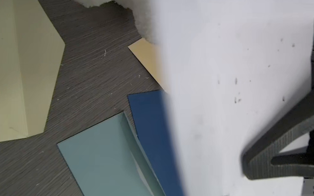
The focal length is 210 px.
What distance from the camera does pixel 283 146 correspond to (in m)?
0.101

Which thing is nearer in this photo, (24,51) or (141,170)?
(24,51)

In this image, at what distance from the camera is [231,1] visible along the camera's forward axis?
0.231 ft

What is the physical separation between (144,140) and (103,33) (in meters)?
0.201

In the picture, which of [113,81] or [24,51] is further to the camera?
[113,81]

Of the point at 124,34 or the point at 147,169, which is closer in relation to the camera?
the point at 147,169

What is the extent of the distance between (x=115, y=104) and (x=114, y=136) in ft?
0.175

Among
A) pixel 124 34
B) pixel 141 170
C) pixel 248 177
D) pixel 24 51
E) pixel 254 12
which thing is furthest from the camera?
pixel 124 34

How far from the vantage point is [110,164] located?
0.381 meters

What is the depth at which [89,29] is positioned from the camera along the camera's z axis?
1.393 feet

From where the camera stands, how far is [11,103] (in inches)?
13.25

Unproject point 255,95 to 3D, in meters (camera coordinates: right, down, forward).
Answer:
(0.047, -0.001, 0.094)

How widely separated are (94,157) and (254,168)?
0.306 metres

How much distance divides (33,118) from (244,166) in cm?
31.4

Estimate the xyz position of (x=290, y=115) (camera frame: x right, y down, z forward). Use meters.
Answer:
(0.072, 0.009, 0.101)

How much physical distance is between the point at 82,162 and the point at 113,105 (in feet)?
0.321

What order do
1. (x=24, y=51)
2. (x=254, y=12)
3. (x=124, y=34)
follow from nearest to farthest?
(x=254, y=12), (x=24, y=51), (x=124, y=34)

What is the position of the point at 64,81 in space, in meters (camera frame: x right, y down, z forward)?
(-0.133, -0.024, 0.377)

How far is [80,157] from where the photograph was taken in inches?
14.22

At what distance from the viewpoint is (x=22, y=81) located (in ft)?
1.144

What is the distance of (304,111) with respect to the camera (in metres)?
0.098

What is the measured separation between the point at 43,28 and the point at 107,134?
178 mm

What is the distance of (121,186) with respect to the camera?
1.250 feet
